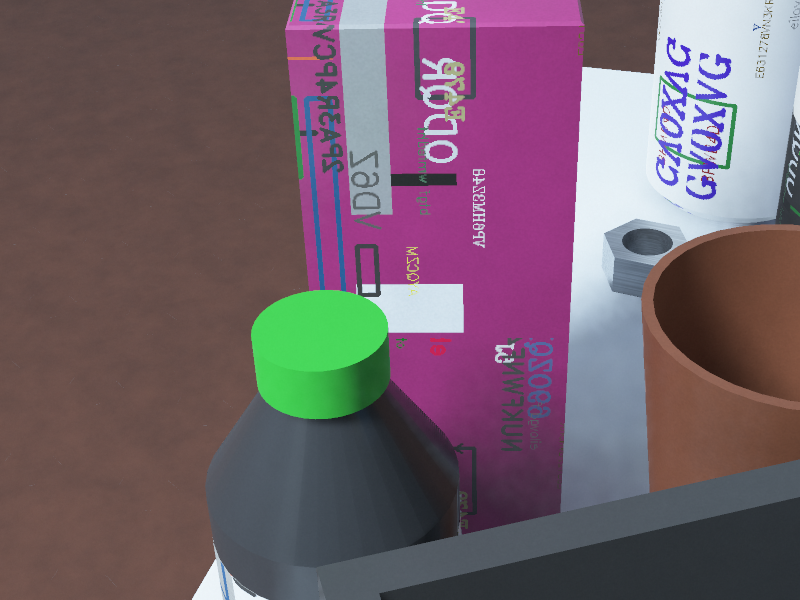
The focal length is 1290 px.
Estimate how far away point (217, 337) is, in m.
1.764
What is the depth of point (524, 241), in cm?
32.8
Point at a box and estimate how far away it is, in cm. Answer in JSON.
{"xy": [452, 214], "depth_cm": 32.5}
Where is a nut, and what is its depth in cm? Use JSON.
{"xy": [636, 253], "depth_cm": 54.7}
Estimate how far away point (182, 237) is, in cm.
197.8
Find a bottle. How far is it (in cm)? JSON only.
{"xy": [324, 454], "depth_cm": 28.1}
